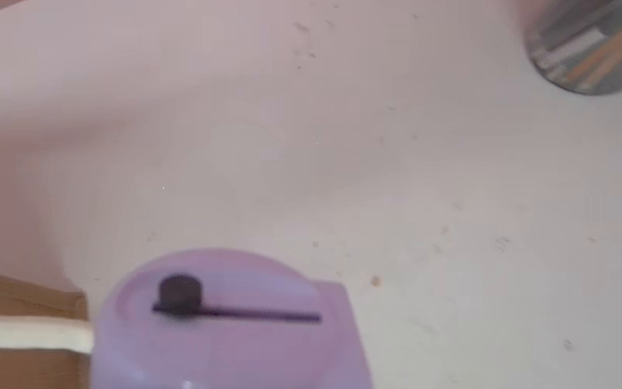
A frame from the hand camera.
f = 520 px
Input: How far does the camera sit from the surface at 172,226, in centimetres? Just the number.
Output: 43.7
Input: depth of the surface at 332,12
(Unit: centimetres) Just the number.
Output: 49.9
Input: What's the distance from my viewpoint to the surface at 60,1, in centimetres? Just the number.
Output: 52.5
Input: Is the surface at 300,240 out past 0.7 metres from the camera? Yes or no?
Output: No
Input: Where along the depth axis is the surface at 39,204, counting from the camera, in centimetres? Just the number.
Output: 44.9
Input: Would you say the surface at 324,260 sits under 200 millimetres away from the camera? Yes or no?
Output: No
